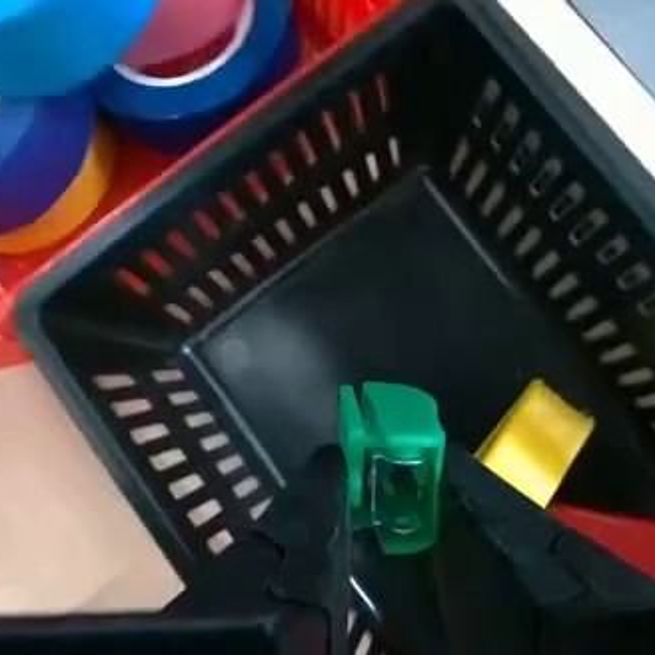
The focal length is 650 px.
Which half of the picture (right or left) would you mask so that the part of the black basket located at x=642, y=400 disappears?

right

A shout from the camera bounces off each object. Which of the green stapler located at x=394, y=464 or the yellow stapler located at x=538, y=440 sends its echo back slower?

the yellow stapler

If this image were mirrored left-to-right, would the green stapler located at x=394, y=464 then be to the left or right of the yellow stapler located at x=538, y=440?

right

Which side of the green stapler located at x=394, y=464 is the midpoint between the green stapler located at x=394, y=464 and the yellow stapler located at x=538, y=440, left or right?

right

